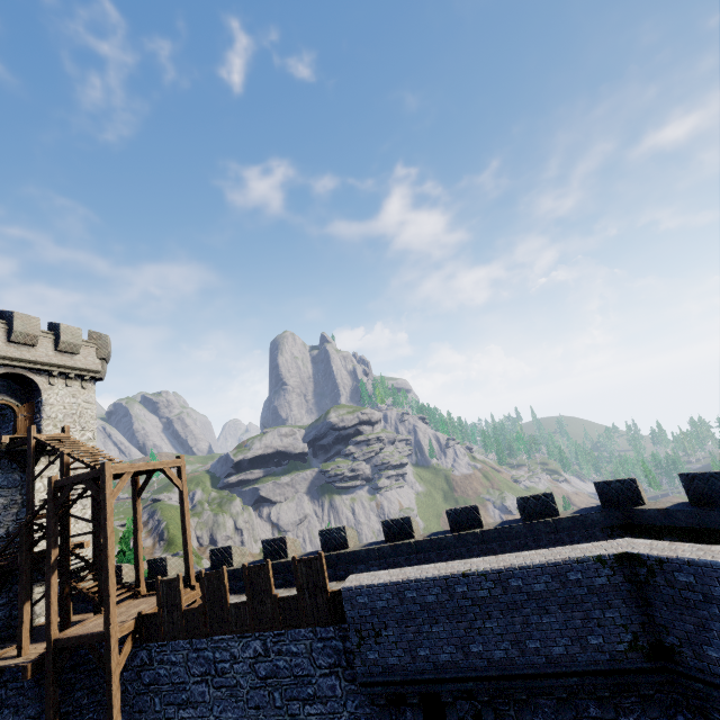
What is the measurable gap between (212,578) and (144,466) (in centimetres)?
589

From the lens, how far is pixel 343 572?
50.5ft

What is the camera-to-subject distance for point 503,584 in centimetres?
1009

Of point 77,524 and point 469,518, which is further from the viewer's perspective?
point 77,524

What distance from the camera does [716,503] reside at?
11.0 meters

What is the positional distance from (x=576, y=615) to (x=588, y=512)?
4920 millimetres

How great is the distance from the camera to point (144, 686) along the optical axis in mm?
13414

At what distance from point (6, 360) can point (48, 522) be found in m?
11.6

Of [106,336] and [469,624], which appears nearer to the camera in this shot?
[469,624]

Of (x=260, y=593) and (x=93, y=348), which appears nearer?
(x=260, y=593)

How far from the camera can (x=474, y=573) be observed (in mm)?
10367

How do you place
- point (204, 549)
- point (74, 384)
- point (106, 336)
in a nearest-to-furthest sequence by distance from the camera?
1. point (74, 384)
2. point (106, 336)
3. point (204, 549)

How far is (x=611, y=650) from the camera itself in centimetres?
911

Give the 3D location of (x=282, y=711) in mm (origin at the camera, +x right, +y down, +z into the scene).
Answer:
(-2519, 11490, 11766)

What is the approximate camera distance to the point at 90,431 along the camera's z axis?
24.3 metres

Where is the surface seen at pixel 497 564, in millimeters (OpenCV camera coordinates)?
(3978, 5893, 10391)

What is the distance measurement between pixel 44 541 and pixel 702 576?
28632 millimetres

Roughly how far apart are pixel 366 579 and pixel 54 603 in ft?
41.2

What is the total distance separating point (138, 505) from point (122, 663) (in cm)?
695

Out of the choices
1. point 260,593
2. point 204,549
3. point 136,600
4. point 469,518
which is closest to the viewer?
point 260,593

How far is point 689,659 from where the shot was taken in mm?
8352

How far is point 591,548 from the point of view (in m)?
10.0

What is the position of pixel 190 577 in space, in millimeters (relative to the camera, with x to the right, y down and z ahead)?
(-7812, 10043, 16609)
